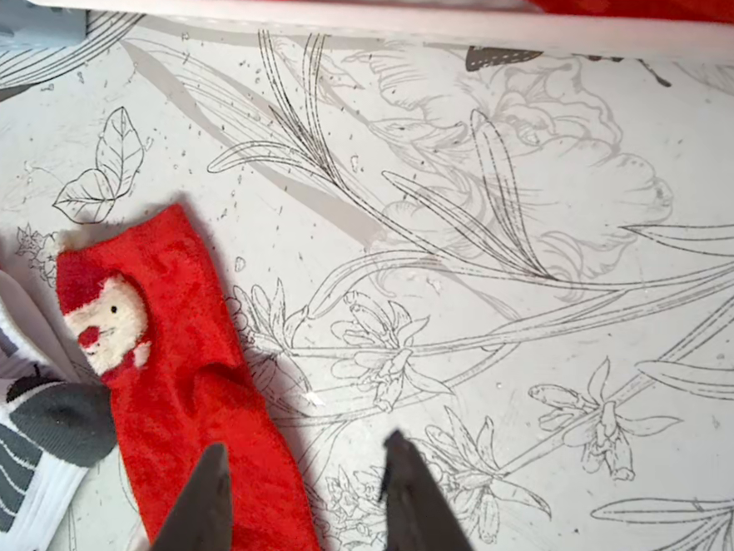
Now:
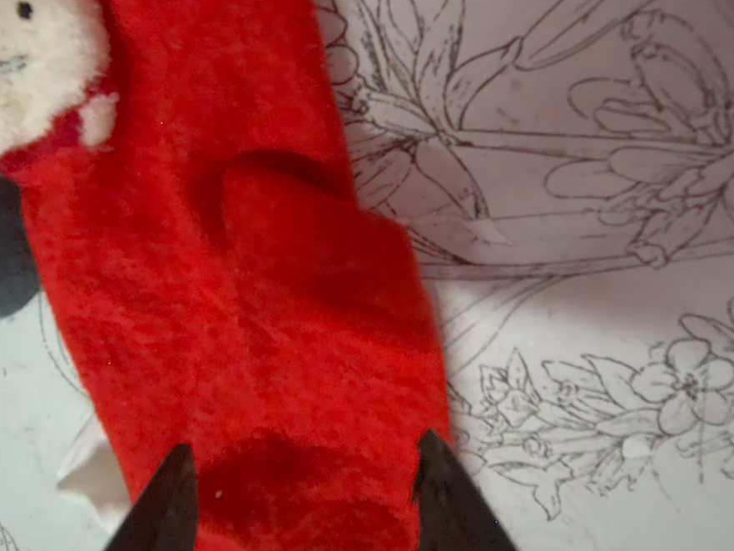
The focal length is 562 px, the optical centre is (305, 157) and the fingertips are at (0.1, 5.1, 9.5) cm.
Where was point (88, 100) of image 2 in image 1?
[137, 345]
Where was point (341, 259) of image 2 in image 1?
[244, 414]
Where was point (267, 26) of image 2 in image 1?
[203, 309]
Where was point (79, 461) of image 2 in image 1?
[132, 548]
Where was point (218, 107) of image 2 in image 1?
[188, 345]
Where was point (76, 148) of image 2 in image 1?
[132, 368]
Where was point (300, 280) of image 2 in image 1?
[227, 427]
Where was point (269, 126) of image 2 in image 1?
[210, 352]
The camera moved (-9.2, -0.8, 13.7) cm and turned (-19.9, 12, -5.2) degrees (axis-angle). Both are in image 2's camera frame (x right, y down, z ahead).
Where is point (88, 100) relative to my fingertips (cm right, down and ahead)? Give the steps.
Match in image 1: (137, 345)
Lens distortion: small
Without the rotation = (137, 345) rotated by (19.9, -12, 5.2) degrees = (1, 128)
Shift in x = 1 - 88 = -87 px
Pixels from centre = 1 - 305 = -304 px
Depth = (focal length * move right - pixels from centre * move ahead) / shift = (562 * (-9.2) - (-304) * 13.7) / (-87) = (-5170.4 - (-4164.8)) / (-87) = -1005.6 / (-87) = 11.6 cm
Right of the camera = (x - centre x) * depth / focal length = (88 - 305) * 11.6 / 562 = -4.5 cm
Down from the camera = (y - centre y) * depth / focal length = (100 - 157) * 11.6 / 562 = -1.2 cm
Offset = (right, down, depth) - fingertips = (-4.5, -1.2, 11.6) - (0.1, 5.1, 9.5) = (-4.6, -6.3, 2.1) cm
Is that point where the fingertips would close? no
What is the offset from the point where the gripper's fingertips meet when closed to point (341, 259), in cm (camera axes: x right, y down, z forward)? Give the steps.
Match in image 1: (244, 414)
Lens distortion: small
Without the rotation = (244, 414) rotated by (19.9, -12, 5.2) degrees = (117, 198)
Shift in x = 117 - 341 = -224 px
Pixels from centre = 117 - 305 = -188 px
Depth = (focal length * move right - pixels from centre * move ahead) / shift = (562 * (-9.2) - (-188) * 13.7) / (-224) = (-5170.4 - (-2575.6)) / (-224) = -2594.8 / (-224) = 11.6 cm
Right of the camera = (x - centre x) * depth / focal length = (341 - 305) * 11.6 / 562 = 0.7 cm
Down from the camera = (y - centre y) * depth / focal length = (259 - 157) * 11.6 / 562 = 2.1 cm
Offset = (right, down, depth) - fingertips = (0.7, 2.1, 11.6) - (0.1, 5.1, 9.5) = (0.6, -3.0, 2.1) cm
Is that point where the fingertips would close? no
